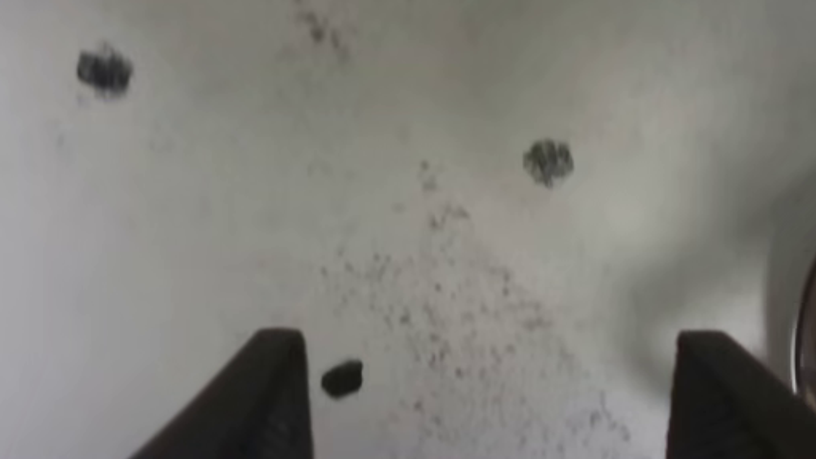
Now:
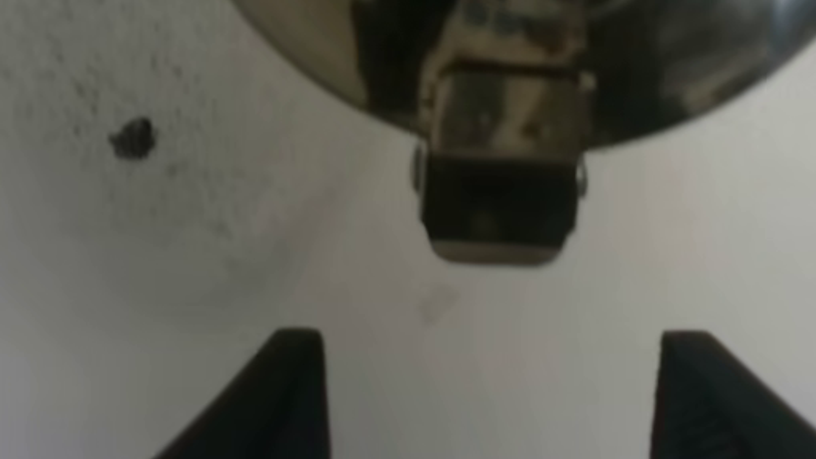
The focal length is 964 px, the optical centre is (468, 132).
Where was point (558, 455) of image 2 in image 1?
out of view
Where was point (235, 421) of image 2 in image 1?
on the gripper
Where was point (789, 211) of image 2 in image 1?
out of view
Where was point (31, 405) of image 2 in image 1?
out of view
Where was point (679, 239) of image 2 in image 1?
out of view
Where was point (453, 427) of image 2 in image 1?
out of view
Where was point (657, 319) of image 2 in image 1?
out of view
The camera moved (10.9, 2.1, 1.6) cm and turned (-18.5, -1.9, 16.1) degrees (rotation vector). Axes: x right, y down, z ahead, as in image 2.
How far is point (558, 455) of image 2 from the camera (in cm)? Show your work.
Match in image 1: out of view, so can't triangulate
Depth by eye: about 25.0 cm
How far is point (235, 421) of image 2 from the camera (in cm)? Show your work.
Match in image 1: it moves with the camera, so can't triangulate
Depth by eye: about 9.1 cm
